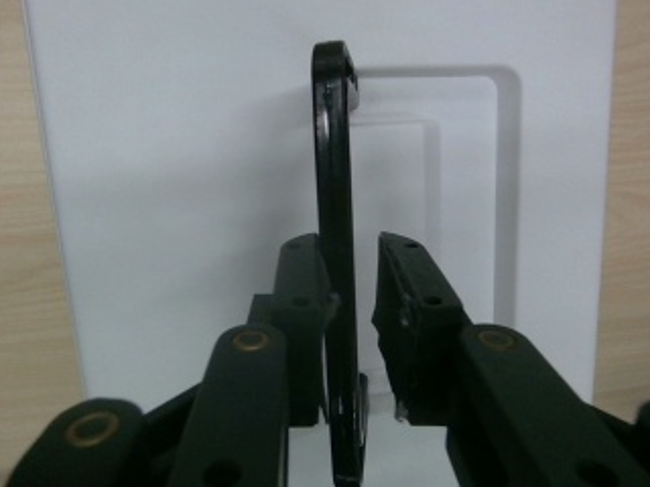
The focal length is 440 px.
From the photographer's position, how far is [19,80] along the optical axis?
234 mm

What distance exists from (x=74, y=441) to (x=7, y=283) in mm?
254

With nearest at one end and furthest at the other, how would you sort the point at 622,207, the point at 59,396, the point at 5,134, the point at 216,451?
the point at 216,451 → the point at 5,134 → the point at 59,396 → the point at 622,207

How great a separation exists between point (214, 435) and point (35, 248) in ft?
0.836

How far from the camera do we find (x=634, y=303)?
33.6cm

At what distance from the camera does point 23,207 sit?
0.808ft

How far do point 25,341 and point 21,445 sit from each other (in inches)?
2.82

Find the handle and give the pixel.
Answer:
(336, 183)

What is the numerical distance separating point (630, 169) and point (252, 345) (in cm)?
33.7

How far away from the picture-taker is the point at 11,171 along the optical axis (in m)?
0.241

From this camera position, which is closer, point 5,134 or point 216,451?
point 216,451

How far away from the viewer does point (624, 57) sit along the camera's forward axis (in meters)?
0.297

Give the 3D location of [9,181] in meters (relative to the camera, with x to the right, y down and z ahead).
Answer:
(-0.180, -0.035, 0.242)

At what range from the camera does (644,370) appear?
1.145 feet

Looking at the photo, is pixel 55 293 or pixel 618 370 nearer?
pixel 55 293

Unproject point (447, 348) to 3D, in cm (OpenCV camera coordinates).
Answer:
(2.2, 1.9, 7.9)

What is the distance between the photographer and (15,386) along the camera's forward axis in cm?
26.5

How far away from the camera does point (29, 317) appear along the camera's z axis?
0.847 ft
